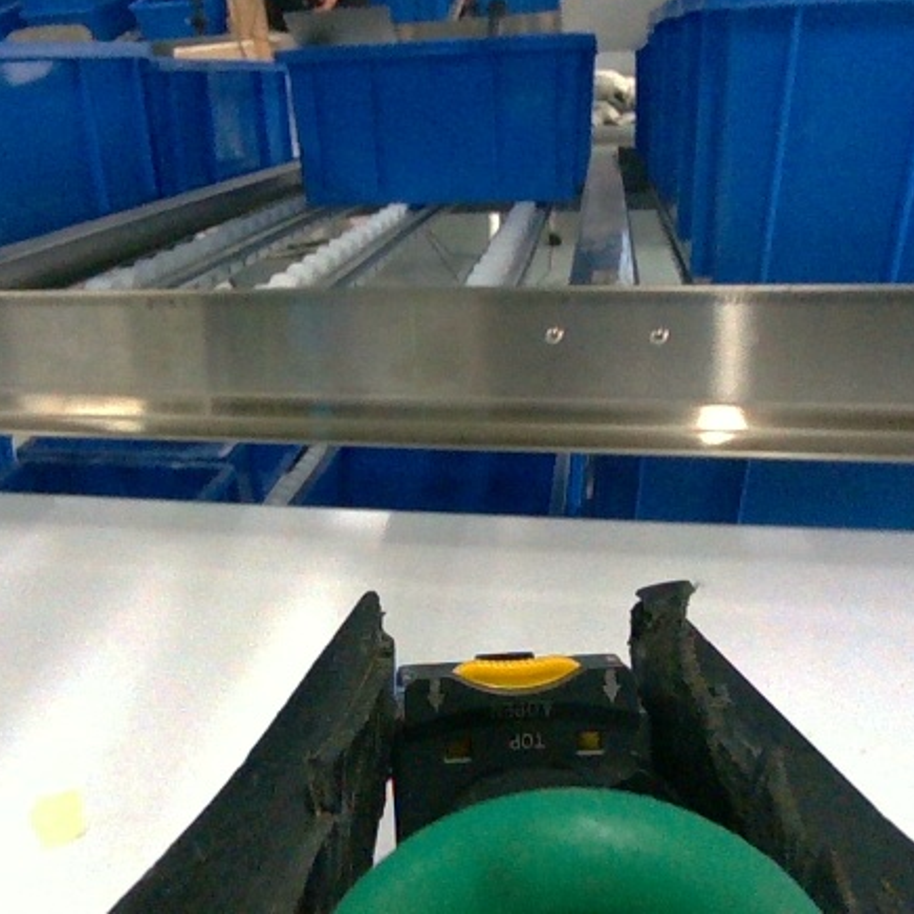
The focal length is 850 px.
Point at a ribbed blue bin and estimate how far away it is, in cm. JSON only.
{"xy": [508, 139], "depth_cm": 89.6}
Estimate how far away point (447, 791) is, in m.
0.085
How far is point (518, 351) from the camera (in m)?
0.469
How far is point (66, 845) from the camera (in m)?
0.386
